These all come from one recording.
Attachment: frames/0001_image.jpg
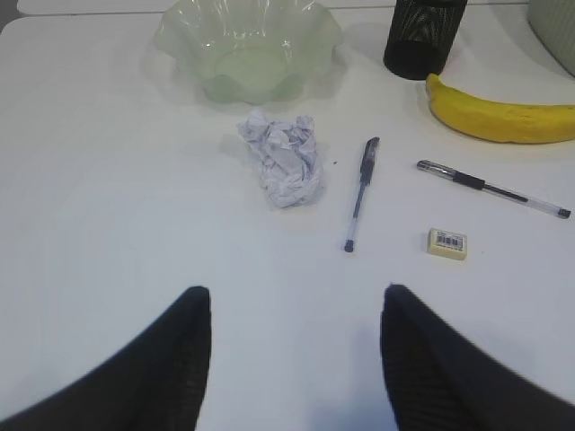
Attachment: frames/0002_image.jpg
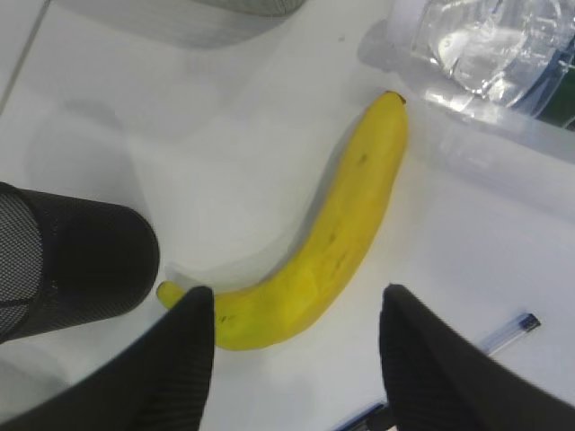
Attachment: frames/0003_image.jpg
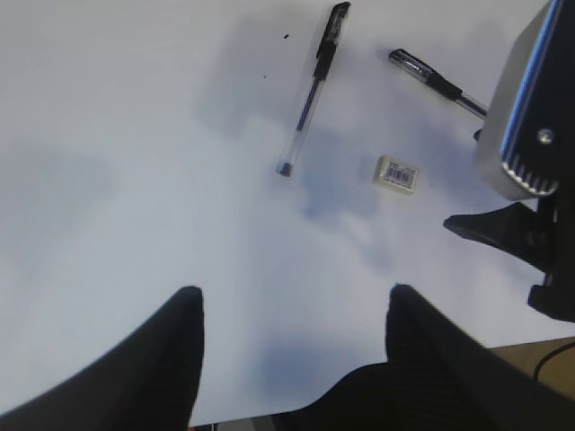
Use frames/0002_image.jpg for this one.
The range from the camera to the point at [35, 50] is 35.2 cm.
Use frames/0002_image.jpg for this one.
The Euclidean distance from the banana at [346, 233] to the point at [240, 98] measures 12.8 cm.
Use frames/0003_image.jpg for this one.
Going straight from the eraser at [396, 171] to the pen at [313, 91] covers 9.1 cm.
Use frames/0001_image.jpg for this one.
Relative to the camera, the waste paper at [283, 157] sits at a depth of 42.0 cm.
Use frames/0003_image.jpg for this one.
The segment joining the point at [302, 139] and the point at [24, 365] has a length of 24.6 cm.
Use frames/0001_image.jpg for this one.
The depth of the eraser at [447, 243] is 39.8 cm.
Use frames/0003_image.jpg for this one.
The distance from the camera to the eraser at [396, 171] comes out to 35.1 cm.
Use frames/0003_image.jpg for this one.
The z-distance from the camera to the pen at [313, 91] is 34.9 cm.
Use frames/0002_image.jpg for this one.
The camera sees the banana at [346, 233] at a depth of 24.1 cm.
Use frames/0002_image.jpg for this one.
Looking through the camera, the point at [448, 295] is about 26.0 cm away.
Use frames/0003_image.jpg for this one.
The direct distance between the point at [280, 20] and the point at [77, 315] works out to 26.2 cm.
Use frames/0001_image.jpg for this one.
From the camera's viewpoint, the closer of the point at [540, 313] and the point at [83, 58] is the point at [540, 313].
